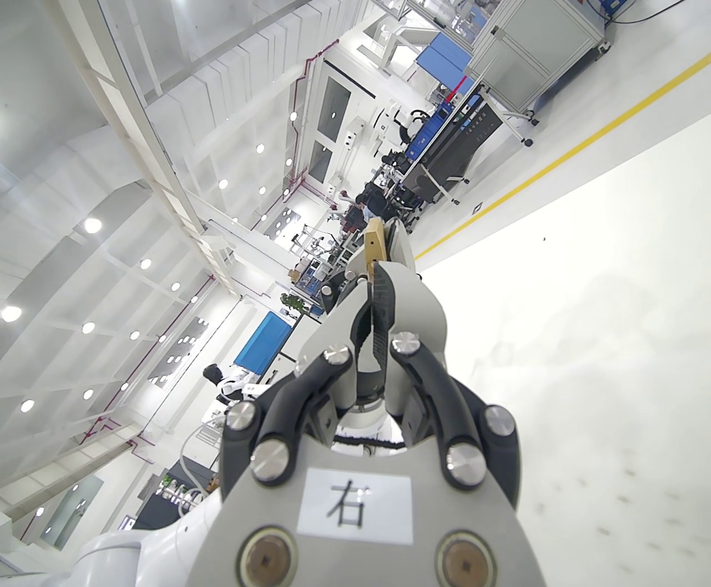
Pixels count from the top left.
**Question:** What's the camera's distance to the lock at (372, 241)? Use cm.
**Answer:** 19

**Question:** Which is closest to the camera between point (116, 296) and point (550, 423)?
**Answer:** point (550, 423)

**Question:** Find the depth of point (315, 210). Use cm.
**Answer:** 743

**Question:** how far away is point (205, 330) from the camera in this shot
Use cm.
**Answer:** 695

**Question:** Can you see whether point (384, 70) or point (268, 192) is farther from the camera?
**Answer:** point (268, 192)

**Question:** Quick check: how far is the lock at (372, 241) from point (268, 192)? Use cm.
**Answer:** 765

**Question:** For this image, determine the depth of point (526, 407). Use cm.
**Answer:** 27

